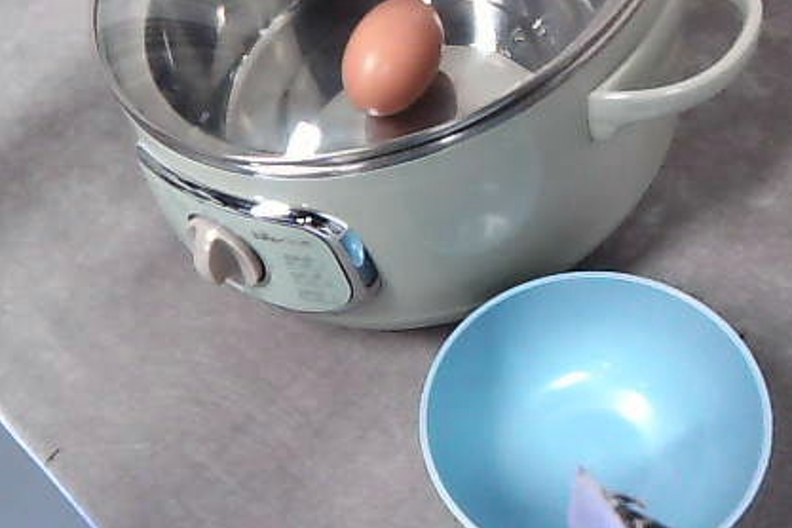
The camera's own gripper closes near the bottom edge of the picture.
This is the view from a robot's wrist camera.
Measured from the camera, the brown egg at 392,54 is 380 millimetres away.
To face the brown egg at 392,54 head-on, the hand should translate 48 millimetres to the right and 55 millimetres up.
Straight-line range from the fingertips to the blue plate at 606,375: 259 millimetres.
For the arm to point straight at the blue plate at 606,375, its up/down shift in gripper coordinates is 68 millimetres down.
